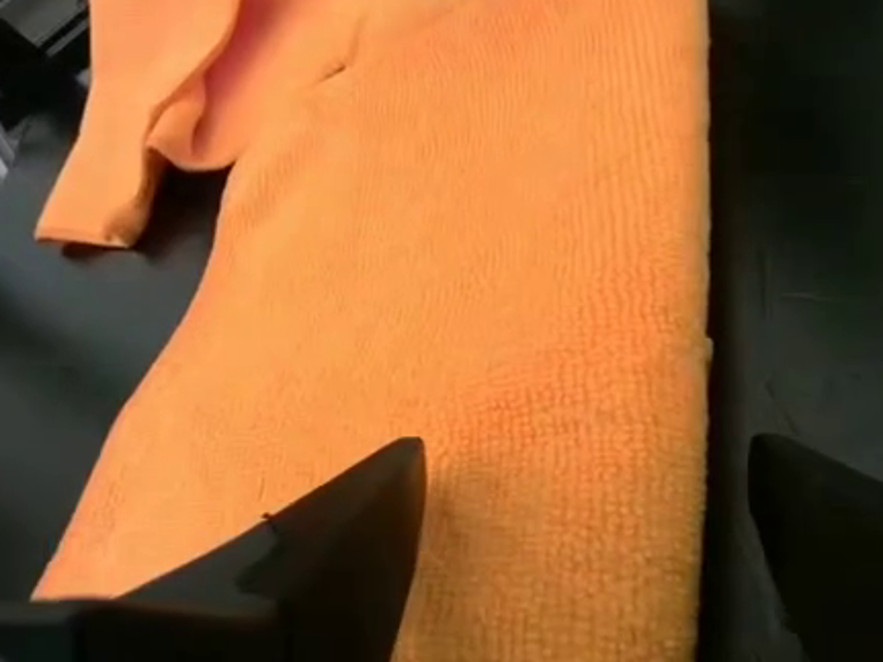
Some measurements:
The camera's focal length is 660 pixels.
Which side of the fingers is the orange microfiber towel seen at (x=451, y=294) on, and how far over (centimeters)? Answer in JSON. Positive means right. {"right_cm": -2.6}
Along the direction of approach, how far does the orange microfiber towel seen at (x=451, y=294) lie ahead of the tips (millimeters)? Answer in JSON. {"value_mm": 53}
